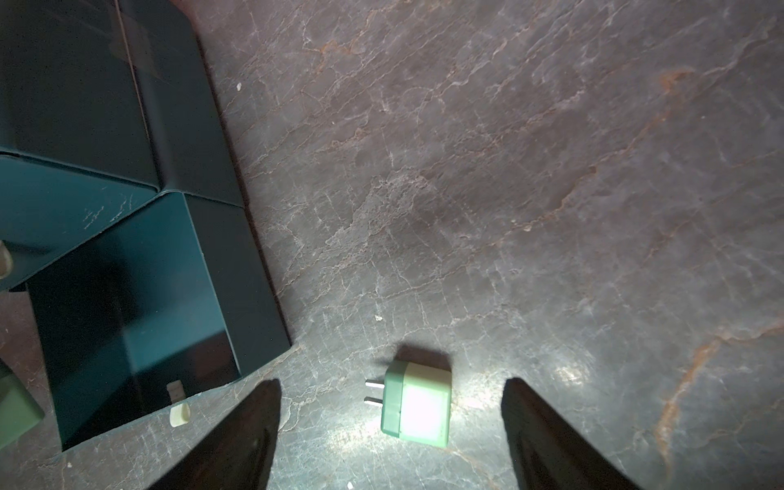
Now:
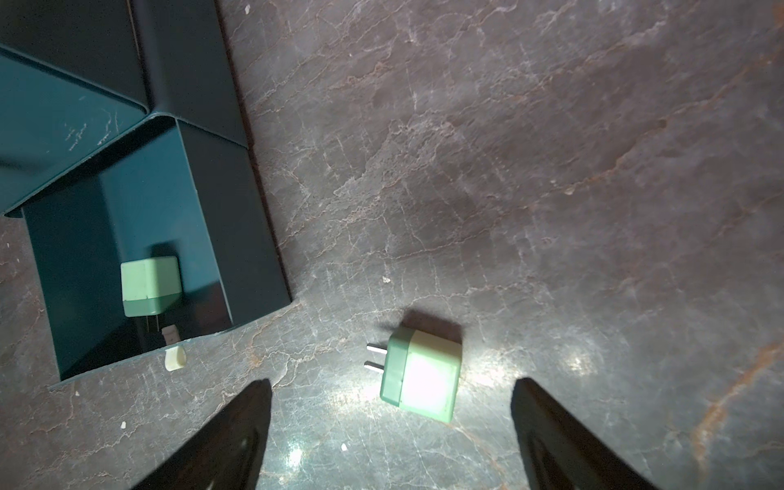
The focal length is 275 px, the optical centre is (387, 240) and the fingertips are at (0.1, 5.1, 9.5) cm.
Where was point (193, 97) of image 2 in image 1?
[196, 172]
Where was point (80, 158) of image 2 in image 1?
[92, 233]
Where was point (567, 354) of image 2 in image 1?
[543, 371]
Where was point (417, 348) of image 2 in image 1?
[411, 379]
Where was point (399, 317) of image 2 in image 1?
[392, 351]
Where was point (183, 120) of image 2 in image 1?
[189, 193]
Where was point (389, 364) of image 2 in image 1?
[387, 397]
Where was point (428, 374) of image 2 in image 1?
[423, 403]
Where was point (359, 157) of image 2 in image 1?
[346, 210]
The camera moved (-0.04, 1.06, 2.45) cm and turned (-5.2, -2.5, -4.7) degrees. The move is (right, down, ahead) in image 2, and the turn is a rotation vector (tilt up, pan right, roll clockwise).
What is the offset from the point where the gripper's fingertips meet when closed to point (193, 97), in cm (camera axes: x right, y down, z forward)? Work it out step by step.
Same point in image 1: (196, 172)
Lens distortion: small, but non-square pixels can throw off triangulation
Depth ≈ 18.5 cm
Right of the camera ≈ -13.1 cm
Down from the camera ≈ -9.0 cm
Offset = (right, down, depth) - fingertips = (-13.1, -9.0, 18.5) - (0.1, 5.1, 9.5) = (-13.2, -14.1, 9.0) cm
Would closing now pinch that exact spot? no
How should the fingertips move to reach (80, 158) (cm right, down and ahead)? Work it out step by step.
Same point in image 1: (92, 233)
Lens distortion: small
Corrected for the turn = (92, 233) rotated by (5.2, 2.5, 4.7) degrees = (116, 186)
Parallax in x = 116 - 80 = 36 px
Pixels from centre = 116 - 387 = -271 px
Depth = (focal length · move right - pixels from centre · move ahead) / parallax = (275 · (-0.04) - (-271) · 2.45) / 36 = (-11 - (-663.95)) / 36 = 652.95 / 36 = 18.1 cm
Right of the camera ≈ -20.3 cm
Down from the camera ≈ -5.1 cm
Offset = (right, down, depth) - fingertips = (-20.3, -5.1, 18.1) - (0.1, 5.1, 9.5) = (-20.4, -10.2, 8.6) cm
Would closing now pinch that exact spot? no
